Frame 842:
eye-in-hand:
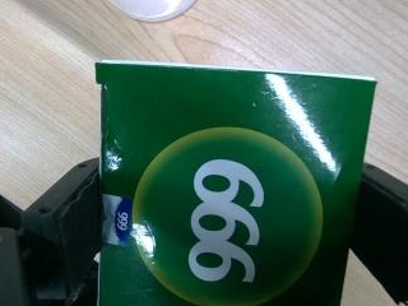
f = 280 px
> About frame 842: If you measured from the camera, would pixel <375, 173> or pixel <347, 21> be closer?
pixel <375, 173>
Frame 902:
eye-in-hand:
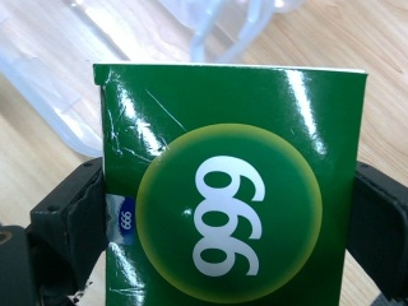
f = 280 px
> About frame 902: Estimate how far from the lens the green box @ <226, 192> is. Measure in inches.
3.2
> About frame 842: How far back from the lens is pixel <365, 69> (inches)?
5.7
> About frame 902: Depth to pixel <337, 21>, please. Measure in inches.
12.4
